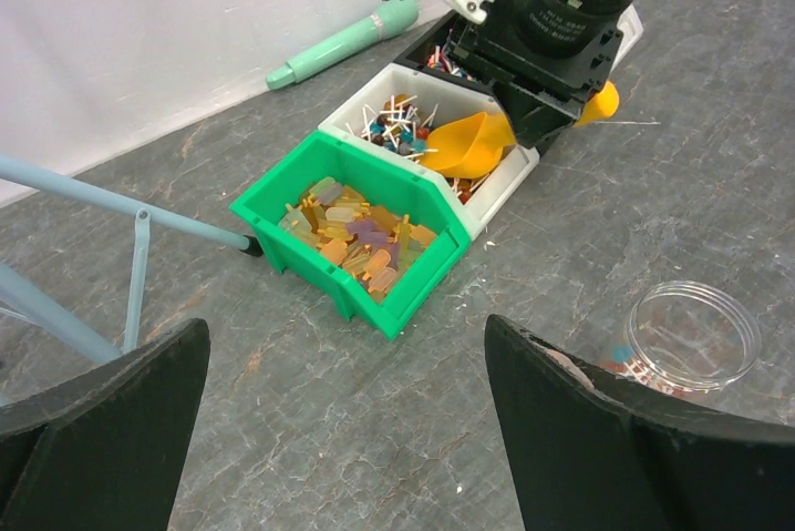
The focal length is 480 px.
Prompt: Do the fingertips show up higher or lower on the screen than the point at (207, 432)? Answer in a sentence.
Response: The fingertips are higher in the image.

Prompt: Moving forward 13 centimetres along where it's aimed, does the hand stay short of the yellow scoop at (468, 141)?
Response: Yes.

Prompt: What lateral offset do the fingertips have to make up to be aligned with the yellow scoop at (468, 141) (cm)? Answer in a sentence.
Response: I'd say 11.0 centimetres right.

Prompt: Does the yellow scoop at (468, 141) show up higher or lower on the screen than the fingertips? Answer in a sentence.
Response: The yellow scoop at (468, 141) is higher in the image.

